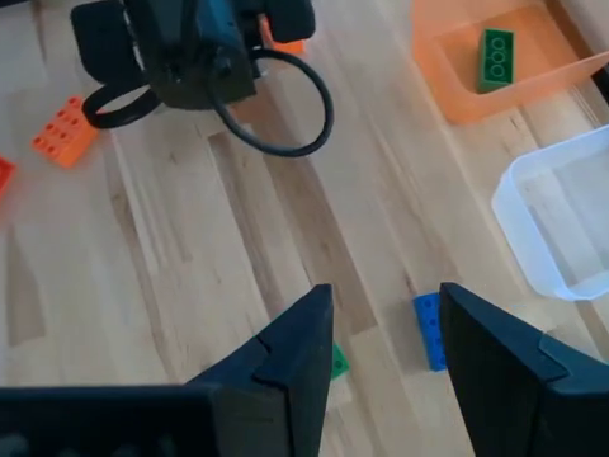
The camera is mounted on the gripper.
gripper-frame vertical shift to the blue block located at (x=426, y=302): 130 mm down.
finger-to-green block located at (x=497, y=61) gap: 398 mm.
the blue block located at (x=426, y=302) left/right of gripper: Right.
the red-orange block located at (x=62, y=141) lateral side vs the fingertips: Left.
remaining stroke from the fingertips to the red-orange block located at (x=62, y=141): 279 mm.
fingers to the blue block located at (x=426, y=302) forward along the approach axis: 217 mm.
